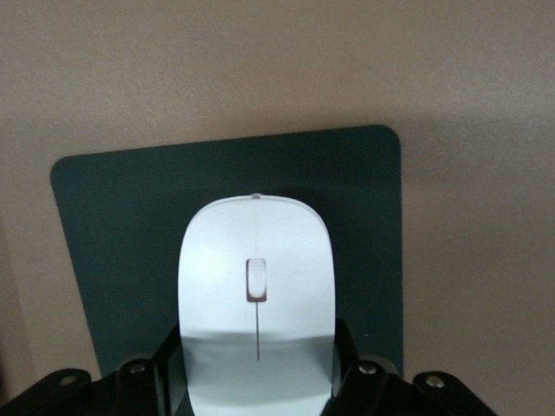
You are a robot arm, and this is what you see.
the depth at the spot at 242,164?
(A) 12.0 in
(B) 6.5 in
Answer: B
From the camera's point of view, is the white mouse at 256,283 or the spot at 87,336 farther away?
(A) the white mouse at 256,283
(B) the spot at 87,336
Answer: B
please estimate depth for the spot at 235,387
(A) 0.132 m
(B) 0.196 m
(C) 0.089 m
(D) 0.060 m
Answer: A
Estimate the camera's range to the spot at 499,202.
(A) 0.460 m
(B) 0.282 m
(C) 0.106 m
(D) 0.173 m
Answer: D
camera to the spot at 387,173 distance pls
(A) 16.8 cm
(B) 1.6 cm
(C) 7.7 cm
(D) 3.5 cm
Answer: A
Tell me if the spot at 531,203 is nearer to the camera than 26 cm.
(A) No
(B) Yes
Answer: B
